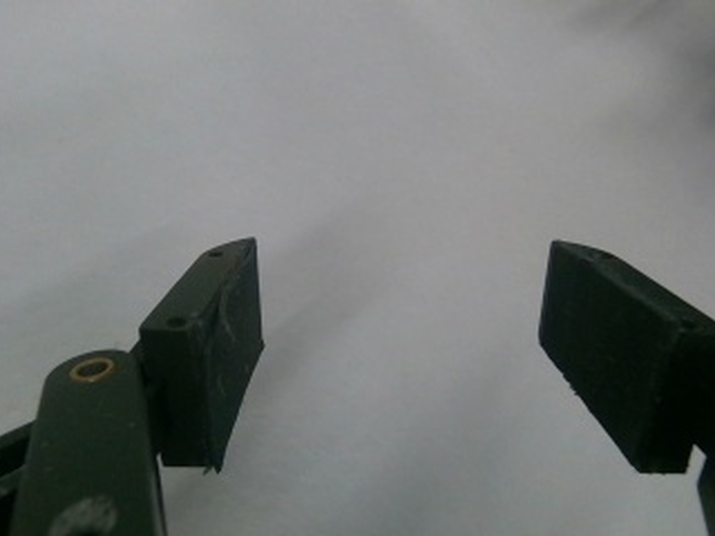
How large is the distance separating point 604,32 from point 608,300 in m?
0.262

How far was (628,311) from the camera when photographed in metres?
0.078

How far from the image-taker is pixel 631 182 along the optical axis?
0.234 meters

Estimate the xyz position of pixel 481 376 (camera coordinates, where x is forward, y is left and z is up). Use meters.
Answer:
(0.164, -0.042, -0.037)

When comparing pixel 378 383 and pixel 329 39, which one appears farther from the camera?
pixel 329 39

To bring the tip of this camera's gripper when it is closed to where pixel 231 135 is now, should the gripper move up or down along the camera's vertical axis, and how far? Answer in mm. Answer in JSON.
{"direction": "up", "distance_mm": 48}

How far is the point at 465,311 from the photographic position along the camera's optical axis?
0.172 metres

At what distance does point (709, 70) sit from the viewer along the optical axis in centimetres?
30.5

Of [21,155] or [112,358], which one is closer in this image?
[112,358]

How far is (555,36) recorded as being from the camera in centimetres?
26.1

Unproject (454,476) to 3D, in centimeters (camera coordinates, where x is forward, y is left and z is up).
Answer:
(14.8, -3.0, -6.4)

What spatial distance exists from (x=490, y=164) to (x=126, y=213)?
142 millimetres

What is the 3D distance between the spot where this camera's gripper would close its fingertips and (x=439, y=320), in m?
0.061

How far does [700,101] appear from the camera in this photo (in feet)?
0.943

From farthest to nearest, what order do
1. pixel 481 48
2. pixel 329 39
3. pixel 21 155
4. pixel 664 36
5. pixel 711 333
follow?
pixel 664 36 > pixel 481 48 > pixel 329 39 > pixel 21 155 > pixel 711 333

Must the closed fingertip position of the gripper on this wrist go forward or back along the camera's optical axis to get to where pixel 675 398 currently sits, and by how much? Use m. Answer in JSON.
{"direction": "back", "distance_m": 0.041}

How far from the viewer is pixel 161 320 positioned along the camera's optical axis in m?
0.070

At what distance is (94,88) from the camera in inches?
6.13

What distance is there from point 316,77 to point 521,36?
126 millimetres

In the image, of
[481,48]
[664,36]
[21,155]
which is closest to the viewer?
[21,155]

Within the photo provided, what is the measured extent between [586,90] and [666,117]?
0.056m

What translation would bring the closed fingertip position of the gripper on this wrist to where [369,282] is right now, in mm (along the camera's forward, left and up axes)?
(52, 5, -3)

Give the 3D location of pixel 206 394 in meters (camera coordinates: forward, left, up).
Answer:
(0.070, 0.022, -0.018)

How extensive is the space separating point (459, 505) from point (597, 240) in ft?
0.423

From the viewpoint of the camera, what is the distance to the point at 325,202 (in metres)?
0.170

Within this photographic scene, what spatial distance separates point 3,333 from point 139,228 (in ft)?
0.144
